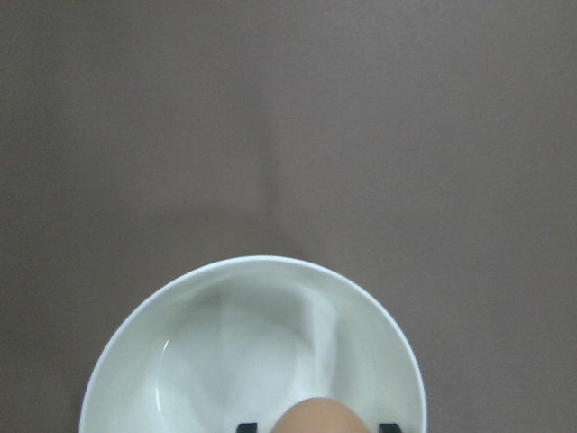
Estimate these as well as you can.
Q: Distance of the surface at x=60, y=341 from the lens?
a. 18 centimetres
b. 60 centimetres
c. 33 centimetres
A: a
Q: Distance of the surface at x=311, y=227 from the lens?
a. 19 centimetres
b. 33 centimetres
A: a
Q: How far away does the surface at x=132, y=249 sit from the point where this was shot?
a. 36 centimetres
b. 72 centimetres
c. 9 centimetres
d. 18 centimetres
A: d
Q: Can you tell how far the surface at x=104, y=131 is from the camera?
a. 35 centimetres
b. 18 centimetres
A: b
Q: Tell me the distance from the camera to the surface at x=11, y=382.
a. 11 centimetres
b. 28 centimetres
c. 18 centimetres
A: c
